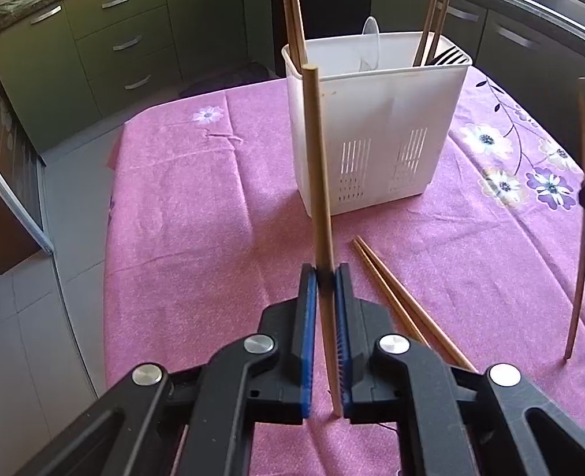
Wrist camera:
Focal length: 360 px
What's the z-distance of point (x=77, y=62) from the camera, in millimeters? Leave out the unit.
1243
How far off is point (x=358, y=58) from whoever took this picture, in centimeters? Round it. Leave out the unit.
26
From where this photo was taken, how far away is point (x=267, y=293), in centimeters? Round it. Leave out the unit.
30
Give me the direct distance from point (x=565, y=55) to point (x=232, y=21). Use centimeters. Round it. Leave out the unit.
157
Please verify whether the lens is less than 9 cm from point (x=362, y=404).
Yep
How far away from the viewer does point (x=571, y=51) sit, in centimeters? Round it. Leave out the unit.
50
